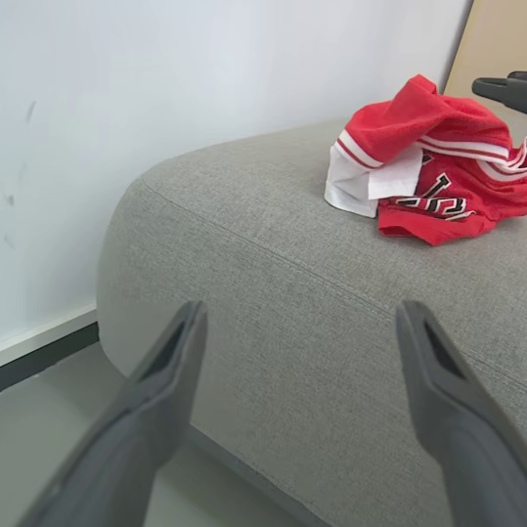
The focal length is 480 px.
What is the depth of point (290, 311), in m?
0.393
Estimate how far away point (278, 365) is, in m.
0.404
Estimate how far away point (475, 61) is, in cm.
127.3
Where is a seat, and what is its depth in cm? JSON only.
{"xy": [357, 320], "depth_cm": 37.6}
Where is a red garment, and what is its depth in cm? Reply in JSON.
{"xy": [439, 162], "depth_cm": 43.2}
